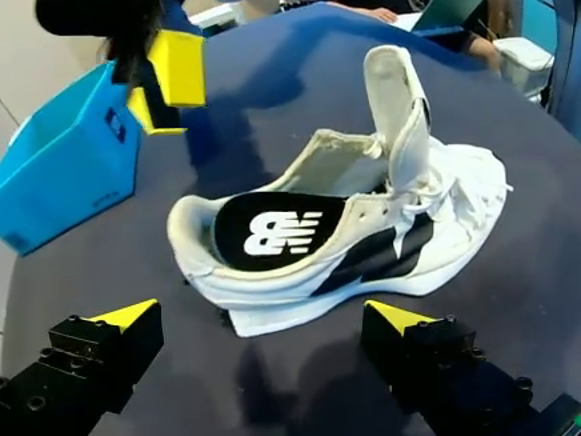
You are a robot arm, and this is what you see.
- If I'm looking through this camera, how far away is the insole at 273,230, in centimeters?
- 18.4 cm
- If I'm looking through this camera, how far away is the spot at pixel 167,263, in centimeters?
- 28.5 cm
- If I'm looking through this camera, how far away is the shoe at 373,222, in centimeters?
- 15.2 cm
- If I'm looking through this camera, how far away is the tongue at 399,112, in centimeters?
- 14.4 cm
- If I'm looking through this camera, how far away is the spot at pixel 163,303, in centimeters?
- 25.7 cm
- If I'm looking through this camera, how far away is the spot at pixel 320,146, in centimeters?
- 17.9 cm
